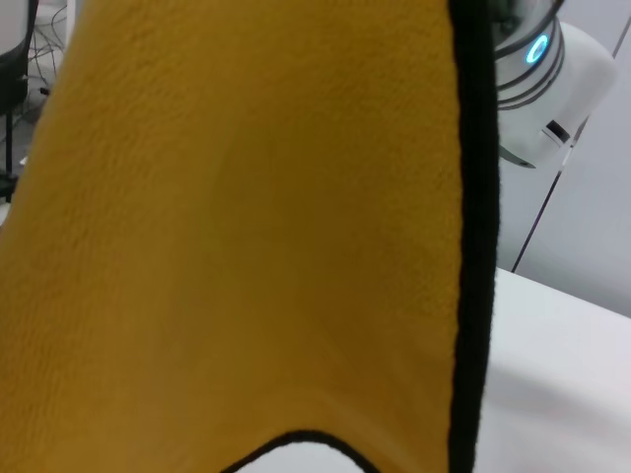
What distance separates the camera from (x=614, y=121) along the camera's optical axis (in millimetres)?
676

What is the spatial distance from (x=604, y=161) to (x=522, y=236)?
13.7 centimetres

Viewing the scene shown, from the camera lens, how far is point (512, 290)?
2.439 feet

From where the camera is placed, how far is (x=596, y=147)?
69.5 cm

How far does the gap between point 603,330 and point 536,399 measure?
0.215m

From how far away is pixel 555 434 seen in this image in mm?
526

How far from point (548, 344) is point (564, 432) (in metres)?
0.141

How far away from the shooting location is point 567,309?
29.12 inches

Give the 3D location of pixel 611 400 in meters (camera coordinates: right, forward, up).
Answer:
(0.287, 0.597, -0.161)

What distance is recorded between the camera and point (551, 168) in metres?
0.724

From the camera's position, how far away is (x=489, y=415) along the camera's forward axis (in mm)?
522

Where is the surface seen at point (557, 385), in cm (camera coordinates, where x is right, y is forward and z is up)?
(23.1, 59.2, -14.5)

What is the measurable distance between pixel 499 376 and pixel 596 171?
294 mm

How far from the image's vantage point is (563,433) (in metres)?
0.529

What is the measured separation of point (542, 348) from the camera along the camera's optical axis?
2.113 feet

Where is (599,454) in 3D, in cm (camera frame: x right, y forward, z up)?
(23.8, 51.7, -18.6)
